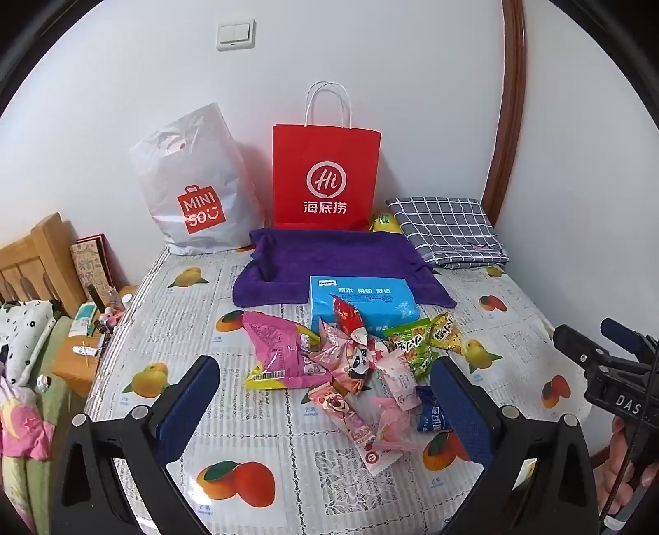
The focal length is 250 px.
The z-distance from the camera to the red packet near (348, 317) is 29.1 cm.
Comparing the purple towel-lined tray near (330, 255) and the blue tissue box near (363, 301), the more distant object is the purple towel-lined tray.
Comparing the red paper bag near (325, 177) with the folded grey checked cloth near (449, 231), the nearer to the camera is the red paper bag.
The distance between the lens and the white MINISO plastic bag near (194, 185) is 42.3 cm.
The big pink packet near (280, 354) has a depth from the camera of 27.3 cm.
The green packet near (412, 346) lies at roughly 30.9 cm from the camera.
